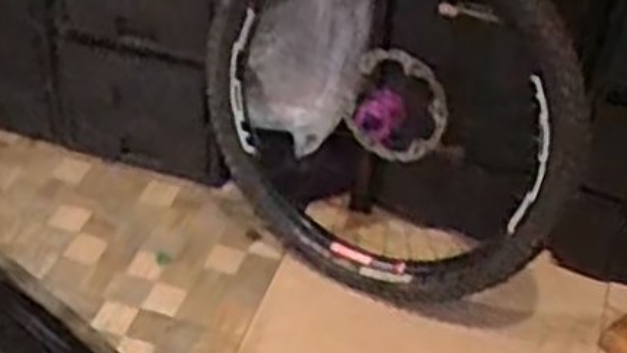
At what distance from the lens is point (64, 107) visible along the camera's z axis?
6.982ft

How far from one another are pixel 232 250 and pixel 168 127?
1.116 ft

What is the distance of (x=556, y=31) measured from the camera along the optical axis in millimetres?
1521

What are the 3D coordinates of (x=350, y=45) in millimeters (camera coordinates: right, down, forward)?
(64, -223, 1716)

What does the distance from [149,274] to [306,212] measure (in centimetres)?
32.7

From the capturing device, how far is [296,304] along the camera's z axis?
5.911 feet

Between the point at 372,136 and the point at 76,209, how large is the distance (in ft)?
2.12

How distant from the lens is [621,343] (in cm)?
171.1

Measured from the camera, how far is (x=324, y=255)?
6.044 feet

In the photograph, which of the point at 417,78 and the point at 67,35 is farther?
the point at 67,35

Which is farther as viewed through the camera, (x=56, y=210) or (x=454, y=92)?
(x=56, y=210)

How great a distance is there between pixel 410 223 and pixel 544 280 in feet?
0.92

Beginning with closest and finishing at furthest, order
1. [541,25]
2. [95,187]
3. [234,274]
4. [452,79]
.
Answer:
[541,25] → [452,79] → [234,274] → [95,187]

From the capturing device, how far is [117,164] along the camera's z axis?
2.18m

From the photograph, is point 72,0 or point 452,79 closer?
point 452,79

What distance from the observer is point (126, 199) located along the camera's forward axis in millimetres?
2021

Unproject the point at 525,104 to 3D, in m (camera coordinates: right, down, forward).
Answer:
(0.354, -0.120, 1.676)

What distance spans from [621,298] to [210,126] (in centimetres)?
82.2

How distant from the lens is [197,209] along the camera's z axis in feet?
6.50

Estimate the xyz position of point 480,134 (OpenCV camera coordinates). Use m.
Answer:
(0.289, -0.072, 1.735)

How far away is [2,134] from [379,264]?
0.90 meters

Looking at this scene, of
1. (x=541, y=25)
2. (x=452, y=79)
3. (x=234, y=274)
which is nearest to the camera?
(x=541, y=25)

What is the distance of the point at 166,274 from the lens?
187.2 centimetres
